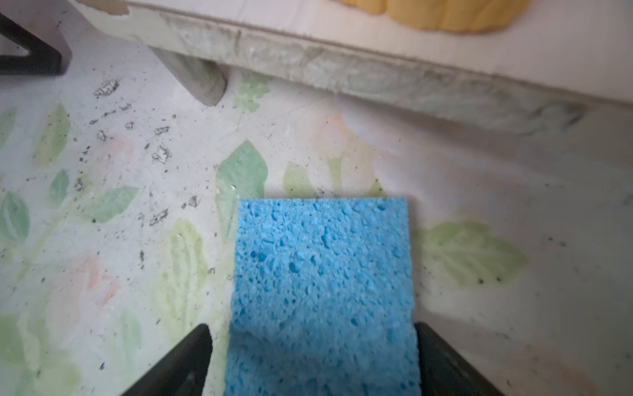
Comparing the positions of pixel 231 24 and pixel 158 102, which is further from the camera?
pixel 158 102

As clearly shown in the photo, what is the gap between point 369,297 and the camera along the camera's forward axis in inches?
3.49

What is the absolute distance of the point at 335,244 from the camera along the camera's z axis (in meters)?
0.10

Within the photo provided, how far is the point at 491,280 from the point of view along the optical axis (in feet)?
0.32

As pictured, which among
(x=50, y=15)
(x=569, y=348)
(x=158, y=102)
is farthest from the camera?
(x=50, y=15)

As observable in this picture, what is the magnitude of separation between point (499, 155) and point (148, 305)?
0.19 metres

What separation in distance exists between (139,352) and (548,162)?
0.717 ft

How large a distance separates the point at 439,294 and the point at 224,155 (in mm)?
130

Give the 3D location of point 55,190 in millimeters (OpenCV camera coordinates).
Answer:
(-160, -12, 139)

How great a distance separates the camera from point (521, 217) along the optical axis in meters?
0.10

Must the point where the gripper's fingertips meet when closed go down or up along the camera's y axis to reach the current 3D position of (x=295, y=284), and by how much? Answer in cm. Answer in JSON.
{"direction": "up", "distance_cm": 2.1}

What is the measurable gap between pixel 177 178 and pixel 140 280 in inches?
2.17

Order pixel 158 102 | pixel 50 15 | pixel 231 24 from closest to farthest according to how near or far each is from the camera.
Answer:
1. pixel 231 24
2. pixel 158 102
3. pixel 50 15

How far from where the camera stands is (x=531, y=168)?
10.7cm

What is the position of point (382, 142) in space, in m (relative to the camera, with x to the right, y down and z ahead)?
(0.038, -0.034, 0.119)

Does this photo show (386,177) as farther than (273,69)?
Yes

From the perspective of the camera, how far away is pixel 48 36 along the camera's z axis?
17.1cm

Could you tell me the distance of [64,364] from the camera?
0.377ft

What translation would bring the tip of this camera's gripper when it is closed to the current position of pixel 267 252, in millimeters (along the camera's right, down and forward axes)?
(-18, -32, 4)

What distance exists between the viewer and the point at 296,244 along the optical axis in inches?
3.84

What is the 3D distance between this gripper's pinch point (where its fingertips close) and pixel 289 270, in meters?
0.03

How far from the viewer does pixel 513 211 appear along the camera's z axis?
104 millimetres

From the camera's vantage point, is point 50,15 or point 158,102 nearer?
point 158,102

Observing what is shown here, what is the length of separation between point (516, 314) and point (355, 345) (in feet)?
0.23

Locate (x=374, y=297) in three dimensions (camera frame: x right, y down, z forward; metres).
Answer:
(0.026, 0.033, 0.089)

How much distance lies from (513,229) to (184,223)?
0.17m

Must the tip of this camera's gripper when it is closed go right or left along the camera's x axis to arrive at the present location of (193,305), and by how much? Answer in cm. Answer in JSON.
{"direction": "left", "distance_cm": 5.8}
